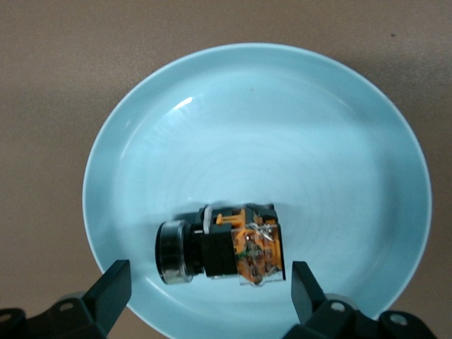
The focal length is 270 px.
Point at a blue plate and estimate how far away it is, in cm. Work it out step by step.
Position in the image: (338, 106)
Opposite edges: (82, 191), (431, 191)
Size in the image = 431 - 82 = 349 px
True size: about 18.4 cm
Depth = focal length * true size / size in the image = 270 * 18.4 / 349 = 14.2 cm
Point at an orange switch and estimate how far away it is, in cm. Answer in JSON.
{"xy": [222, 244], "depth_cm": 14.0}
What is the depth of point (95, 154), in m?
0.15
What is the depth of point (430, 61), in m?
0.14
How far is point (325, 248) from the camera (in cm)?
16.4
